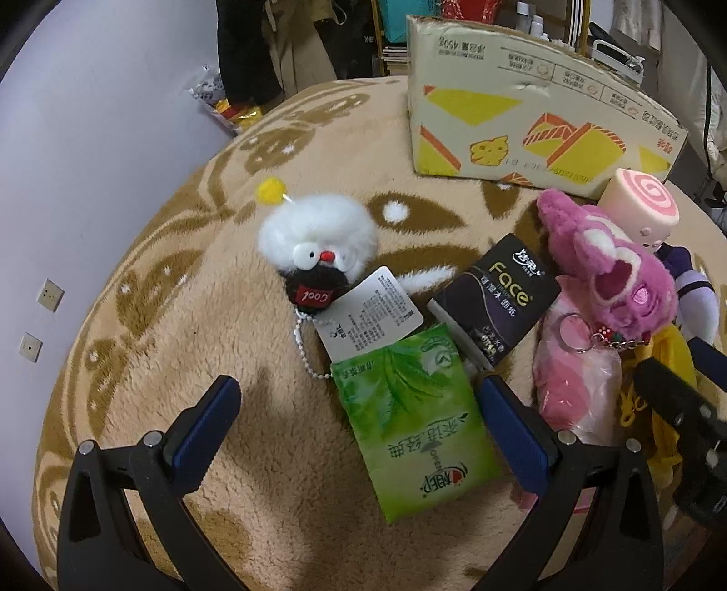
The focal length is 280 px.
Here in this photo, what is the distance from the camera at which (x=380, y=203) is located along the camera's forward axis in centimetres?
18.1

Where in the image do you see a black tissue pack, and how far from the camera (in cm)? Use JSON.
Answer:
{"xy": [500, 296], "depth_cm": 12.6}

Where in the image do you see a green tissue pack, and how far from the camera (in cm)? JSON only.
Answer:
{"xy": [409, 423], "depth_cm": 9.8}

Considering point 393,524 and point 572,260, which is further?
point 572,260

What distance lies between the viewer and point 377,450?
0.10m

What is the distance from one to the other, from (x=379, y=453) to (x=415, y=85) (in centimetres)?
19.2

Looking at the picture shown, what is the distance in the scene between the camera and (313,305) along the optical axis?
144mm

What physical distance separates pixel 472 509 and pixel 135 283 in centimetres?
30.3

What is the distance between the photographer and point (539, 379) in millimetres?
121

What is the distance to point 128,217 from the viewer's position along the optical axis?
722mm

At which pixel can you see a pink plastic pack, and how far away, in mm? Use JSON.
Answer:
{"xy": [572, 387], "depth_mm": 102}

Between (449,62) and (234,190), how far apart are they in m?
0.21

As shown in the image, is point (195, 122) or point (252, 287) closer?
point (252, 287)

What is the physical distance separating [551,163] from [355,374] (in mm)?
195

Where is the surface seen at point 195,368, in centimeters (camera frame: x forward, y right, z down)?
(14.4, -9.8, 4.3)

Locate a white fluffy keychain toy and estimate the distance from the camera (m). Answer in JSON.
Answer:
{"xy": [317, 240], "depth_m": 0.130}

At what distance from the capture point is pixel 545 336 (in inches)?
5.00

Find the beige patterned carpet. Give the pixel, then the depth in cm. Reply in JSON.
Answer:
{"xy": [181, 318], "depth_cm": 15.4}

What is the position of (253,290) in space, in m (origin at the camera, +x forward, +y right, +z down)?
(0.162, -0.064, -0.004)

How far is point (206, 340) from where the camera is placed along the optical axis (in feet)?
0.49

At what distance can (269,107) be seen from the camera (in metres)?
0.79

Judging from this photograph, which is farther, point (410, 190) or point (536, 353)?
point (410, 190)
